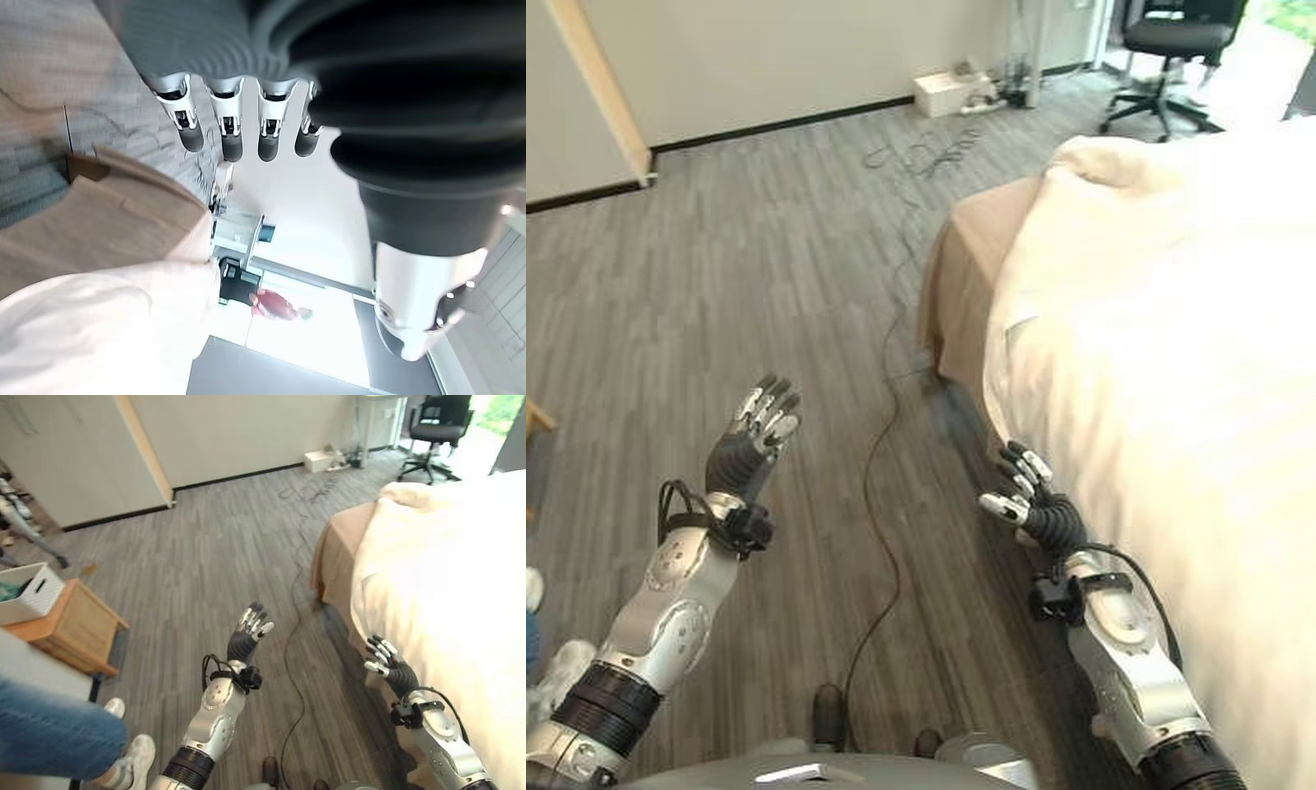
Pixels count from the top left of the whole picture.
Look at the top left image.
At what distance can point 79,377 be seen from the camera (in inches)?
13.18

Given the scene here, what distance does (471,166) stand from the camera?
6.8 centimetres

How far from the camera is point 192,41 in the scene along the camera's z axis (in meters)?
0.075

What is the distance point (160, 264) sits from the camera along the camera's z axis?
552 millimetres

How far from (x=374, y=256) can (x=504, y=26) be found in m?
0.099

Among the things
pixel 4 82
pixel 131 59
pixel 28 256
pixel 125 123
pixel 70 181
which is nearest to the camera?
pixel 131 59

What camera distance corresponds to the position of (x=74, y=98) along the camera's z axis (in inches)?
34.47

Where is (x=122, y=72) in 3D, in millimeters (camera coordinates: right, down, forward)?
(-591, -573, 1052)

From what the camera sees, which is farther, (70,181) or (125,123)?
(125,123)

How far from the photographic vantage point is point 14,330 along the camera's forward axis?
1.084 feet

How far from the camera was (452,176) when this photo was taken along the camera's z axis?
0.229ft

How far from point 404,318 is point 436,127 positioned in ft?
0.350

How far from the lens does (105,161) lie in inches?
32.72

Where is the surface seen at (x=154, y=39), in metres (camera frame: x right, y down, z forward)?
(-0.034, -0.051, 0.077)

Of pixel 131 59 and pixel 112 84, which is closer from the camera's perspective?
pixel 131 59

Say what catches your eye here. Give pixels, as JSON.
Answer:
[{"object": "duvet", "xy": [98, 329]}]

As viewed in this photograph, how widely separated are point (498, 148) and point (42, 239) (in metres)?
0.679

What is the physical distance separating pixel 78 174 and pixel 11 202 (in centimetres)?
20.7
